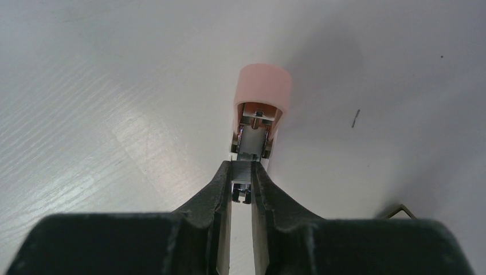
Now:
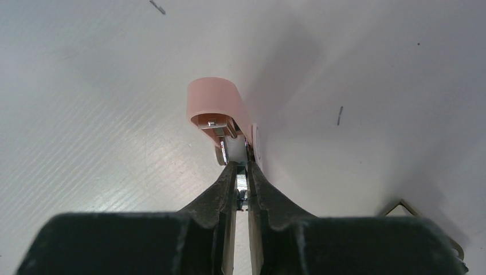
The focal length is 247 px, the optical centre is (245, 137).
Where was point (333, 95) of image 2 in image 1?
[352, 97]
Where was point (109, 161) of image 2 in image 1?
[105, 140]
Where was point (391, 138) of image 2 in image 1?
[400, 145]
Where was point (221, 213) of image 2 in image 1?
on the gripper
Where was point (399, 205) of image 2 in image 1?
[401, 210]
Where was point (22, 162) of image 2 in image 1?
[0, 132]
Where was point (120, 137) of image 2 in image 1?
[121, 116]
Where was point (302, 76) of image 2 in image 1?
[324, 74]
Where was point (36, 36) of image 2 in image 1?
out of view
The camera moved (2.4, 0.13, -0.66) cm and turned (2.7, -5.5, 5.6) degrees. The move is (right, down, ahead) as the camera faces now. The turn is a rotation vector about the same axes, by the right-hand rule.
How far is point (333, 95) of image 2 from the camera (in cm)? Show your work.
Match in image 1: (352, 97)
Lens distortion: small
Without the rotation = (352, 97) rotated by (-2.7, 5.5, -5.6) degrees = (376, 95)
Parallax in x = 376 − 333 = 43 px
Pixels from centre = 376 − 245 = 131 px
Depth = (focal length × move right − pixels from centre × move ahead) ÷ parallax = (247 × 2.4 − 131 × (-0.66)) ÷ 43 = (592.8 − (-86.46)) ÷ 43 = 679.26 ÷ 43 = 15.8 cm
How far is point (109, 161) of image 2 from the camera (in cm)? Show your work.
Match in image 1: (105, 140)
Lens distortion: small
Without the rotation = (105, 140) rotated by (-2.7, 5.5, -5.6) degrees = (136, 163)
Parallax in x = 136 − 109 = 27 px
Pixels from centre = 136 − 245 = -109 px
Depth = (focal length × move right − pixels from centre × move ahead) ÷ parallax = (247 × 2.4 − (-109) × (-0.66)) ÷ 27 = (592.8 − 71.94) ÷ 27 = 520.86 ÷ 27 = 19.3 cm
